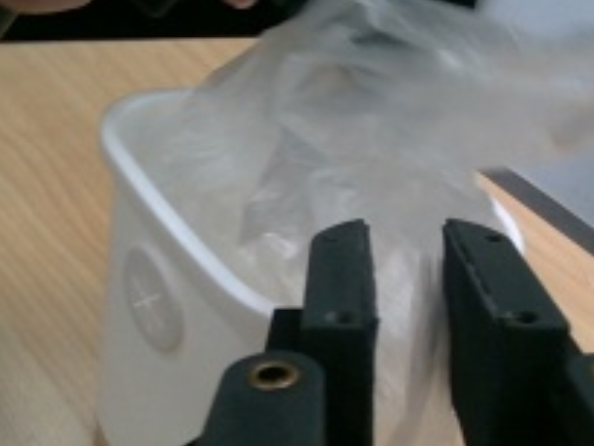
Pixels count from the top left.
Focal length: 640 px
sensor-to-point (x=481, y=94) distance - 13.7 cm
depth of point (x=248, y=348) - 16.8 cm
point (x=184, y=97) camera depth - 23.0 cm
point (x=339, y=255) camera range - 9.0 cm
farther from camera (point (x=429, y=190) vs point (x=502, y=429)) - point (x=429, y=190)
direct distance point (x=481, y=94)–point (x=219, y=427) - 10.3 cm
